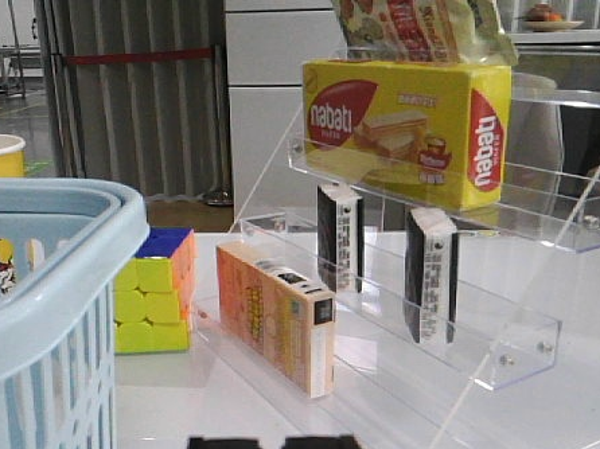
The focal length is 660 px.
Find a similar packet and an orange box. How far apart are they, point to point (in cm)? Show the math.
Similar packet: pixel (339, 237), depth ≈ 48.6 cm
Orange box: pixel (273, 316), depth ≈ 51.7 cm
Gap in the image plane ≈ 7.6 cm
Depth gap = 51.7 − 48.6 = 3.1 cm
Straight-line distance = √(gap in the image plane² + depth gap²) = √(7.6² + 3.1²) = 8.2 cm
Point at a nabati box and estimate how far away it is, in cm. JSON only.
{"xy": [405, 121], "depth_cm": 47.2}
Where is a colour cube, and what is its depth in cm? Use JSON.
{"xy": [152, 291], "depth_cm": 55.6}
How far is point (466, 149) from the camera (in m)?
0.432
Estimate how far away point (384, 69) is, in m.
0.481
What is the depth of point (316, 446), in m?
0.107
